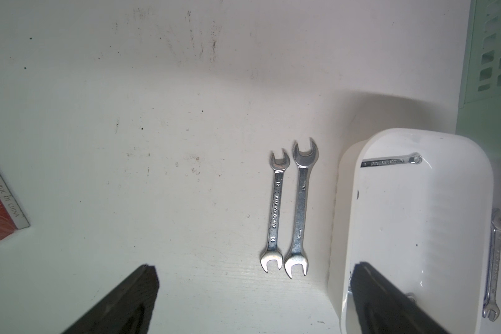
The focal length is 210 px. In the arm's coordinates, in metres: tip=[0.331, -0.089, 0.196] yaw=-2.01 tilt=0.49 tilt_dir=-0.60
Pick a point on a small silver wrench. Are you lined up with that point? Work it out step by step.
Small silver wrench: pixel (500, 218)
Where the gripper would land: (245, 196)
Offset right in the image ≈ 0.372 m
Offset up in the image ≈ -0.035 m
Image right, in the arm's axes = (cos(yaw), sin(yaw)) = (cos(-2.01), sin(-2.01)) = (-0.425, -0.905)
Image up, in the arm's axes = (-sin(yaw), cos(yaw)) = (0.905, -0.425)
Move = offset right × image right + offset up × image up = 0.372 × (-0.425, -0.905) + (-0.035) × (0.905, -0.425) = (-0.190, -0.322) m
Goal = tip + move = (0.331, -0.089) + (-0.190, -0.322) = (0.141, -0.411) m
Length of the move = √((-0.190)² + (-0.322)²) = 0.374 m
Lined up (within 0.02 m)? 0.374 ≥ 0.02, so no
